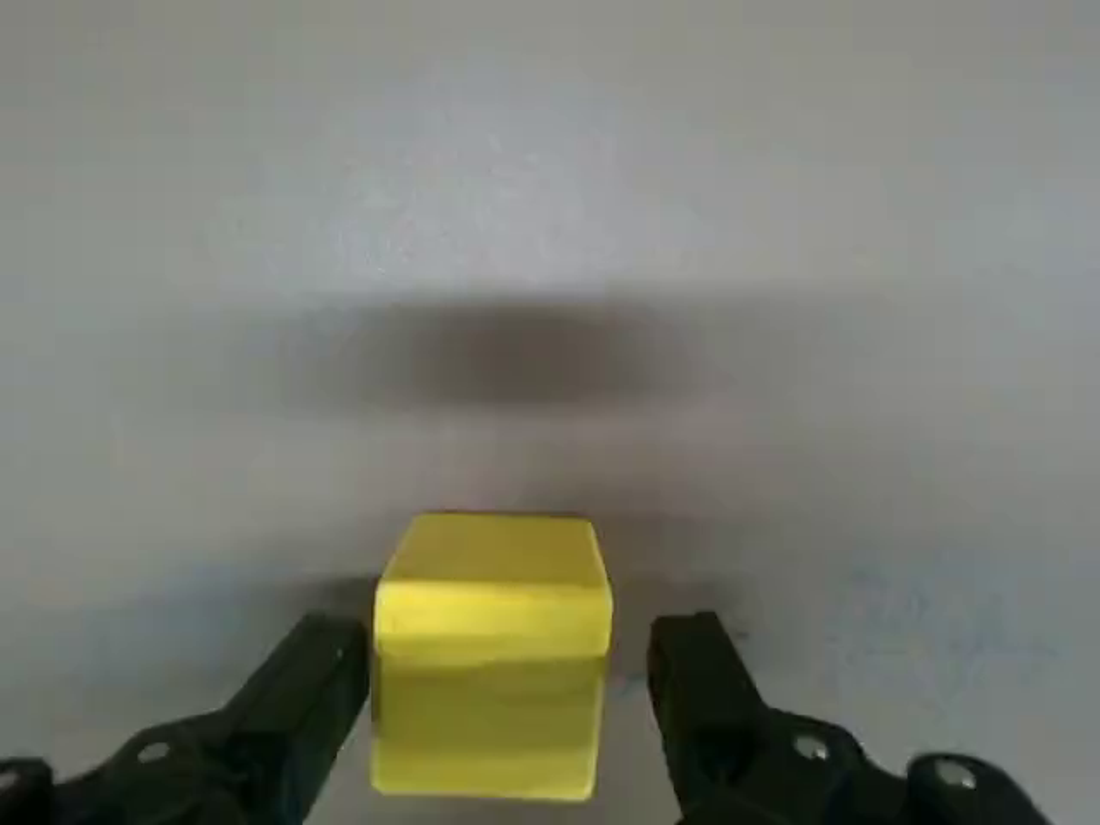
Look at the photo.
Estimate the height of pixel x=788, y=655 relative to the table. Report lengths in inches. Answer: 0.0
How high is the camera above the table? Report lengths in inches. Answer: 6.9
